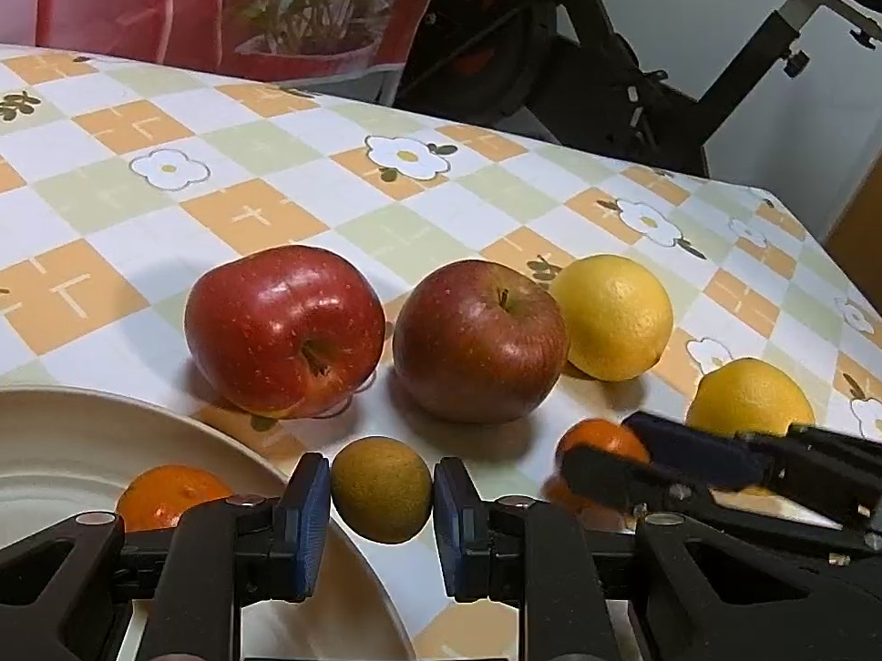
Suppose the small brownish-green fruit located at x=378, y=477 and the black exercise bike located at x=489, y=54 were shifted, keeping their distances from the camera, so it looked straight through both. Which would be at the back, the small brownish-green fruit located at x=378, y=477 or the black exercise bike located at x=489, y=54?

The black exercise bike.

If a depth cutoff kept only the closer of the darker red apple located at x=287, y=325 and the small brownish-green fruit located at x=378, y=477, would the darker red apple located at x=287, y=325 be kept?

No.

Scanning the photo from top to bottom, do you reach the black exercise bike located at x=489, y=54 after the small brownish-green fruit located at x=378, y=477?

No.

If someone behind the camera can't find the black exercise bike located at x=489, y=54, should I say check to the left or right of the darker red apple located at x=287, y=325?

Right.

If you rotated this photo by 180 degrees, would the black exercise bike located at x=489, y=54 be the lower of the two, compared with the small brownish-green fruit located at x=378, y=477?

Yes.

The darker red apple located at x=287, y=325 would end up on which side, left or right, if the picture were turned through 180°?

Right.

